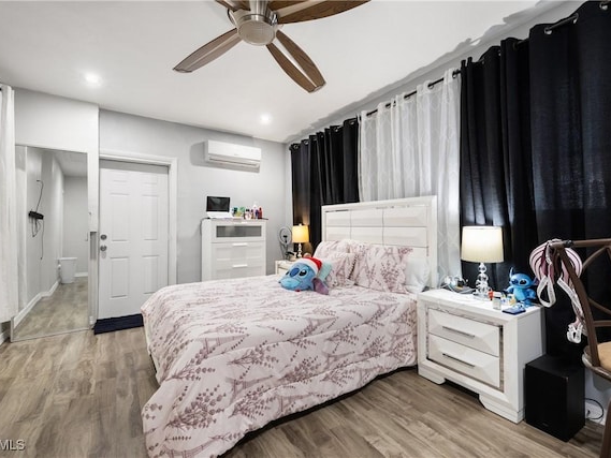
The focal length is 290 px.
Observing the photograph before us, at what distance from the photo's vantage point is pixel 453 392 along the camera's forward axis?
6.77ft

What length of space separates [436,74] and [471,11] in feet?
2.29

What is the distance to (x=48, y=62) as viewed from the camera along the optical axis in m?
2.45

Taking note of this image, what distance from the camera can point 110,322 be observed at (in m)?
3.46

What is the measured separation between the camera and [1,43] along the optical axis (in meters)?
2.18

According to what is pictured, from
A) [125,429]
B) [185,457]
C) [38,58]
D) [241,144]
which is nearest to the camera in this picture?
[185,457]

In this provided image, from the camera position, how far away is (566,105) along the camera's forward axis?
187 cm

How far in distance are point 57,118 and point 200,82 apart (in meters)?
1.73

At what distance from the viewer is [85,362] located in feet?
8.01

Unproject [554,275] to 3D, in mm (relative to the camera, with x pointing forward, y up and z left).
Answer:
(1312, -201, -1085)

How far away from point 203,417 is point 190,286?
51.5 inches

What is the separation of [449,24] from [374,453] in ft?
9.20

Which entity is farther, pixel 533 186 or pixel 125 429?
pixel 533 186

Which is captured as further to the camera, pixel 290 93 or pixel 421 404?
pixel 290 93

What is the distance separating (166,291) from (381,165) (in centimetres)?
244

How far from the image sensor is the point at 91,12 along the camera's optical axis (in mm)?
1905

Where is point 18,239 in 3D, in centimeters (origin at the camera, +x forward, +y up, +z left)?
(291, -11, 301)

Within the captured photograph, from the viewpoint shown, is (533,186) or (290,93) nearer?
(533,186)

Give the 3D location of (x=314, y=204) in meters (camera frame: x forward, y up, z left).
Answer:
(4.16, 0.36, -0.11)

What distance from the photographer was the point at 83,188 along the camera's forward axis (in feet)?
10.9

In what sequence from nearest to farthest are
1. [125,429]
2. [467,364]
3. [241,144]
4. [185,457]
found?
1. [185,457]
2. [125,429]
3. [467,364]
4. [241,144]

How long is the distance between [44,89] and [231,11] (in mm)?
2771

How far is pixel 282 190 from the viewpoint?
195 inches
